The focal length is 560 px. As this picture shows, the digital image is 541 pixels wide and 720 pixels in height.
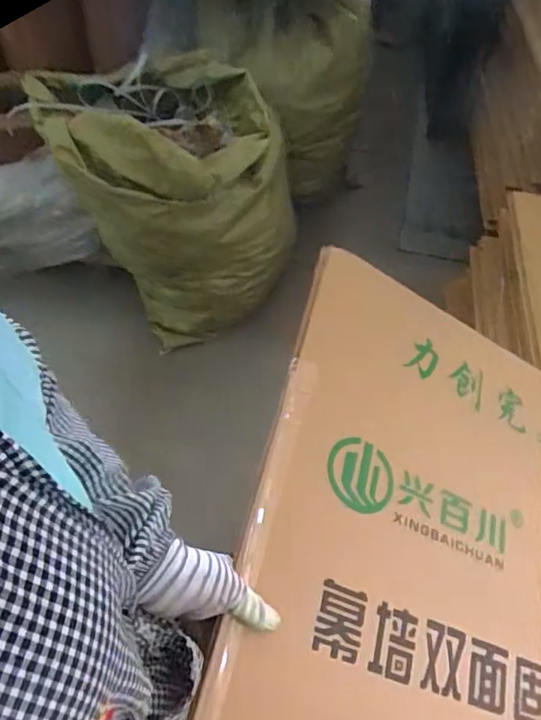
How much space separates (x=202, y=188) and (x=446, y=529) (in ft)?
3.50

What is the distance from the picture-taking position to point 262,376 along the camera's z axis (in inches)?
75.28

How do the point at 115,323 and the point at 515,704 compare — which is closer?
the point at 515,704

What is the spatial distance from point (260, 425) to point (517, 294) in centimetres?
89.6

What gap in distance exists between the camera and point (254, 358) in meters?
1.91

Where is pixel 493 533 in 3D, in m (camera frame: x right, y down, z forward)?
(0.283, 0.220, 0.713)

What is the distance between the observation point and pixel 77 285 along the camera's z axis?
1.99 m

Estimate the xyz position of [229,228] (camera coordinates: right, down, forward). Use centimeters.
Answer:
(-11.2, -36.1, 154.3)

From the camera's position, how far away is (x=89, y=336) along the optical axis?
6.448 ft

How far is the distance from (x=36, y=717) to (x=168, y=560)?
253 millimetres

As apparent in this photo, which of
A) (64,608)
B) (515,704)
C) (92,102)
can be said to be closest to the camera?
(64,608)

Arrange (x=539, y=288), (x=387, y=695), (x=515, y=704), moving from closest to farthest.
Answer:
(x=387, y=695) < (x=515, y=704) < (x=539, y=288)

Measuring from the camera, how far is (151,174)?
4.940 ft

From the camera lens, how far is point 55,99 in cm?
158.8

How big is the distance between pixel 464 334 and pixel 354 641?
0.46 metres

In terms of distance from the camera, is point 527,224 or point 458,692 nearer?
point 458,692

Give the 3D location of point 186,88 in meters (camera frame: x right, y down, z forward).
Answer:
(-0.233, -0.757, 1.565)

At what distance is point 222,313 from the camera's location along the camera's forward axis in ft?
6.03

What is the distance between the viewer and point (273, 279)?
6.035 feet

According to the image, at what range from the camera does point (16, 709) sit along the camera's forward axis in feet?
0.77

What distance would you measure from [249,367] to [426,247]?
906mm

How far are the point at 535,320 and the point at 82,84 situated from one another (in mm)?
1453

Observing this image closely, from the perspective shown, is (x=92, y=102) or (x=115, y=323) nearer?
(x=92, y=102)
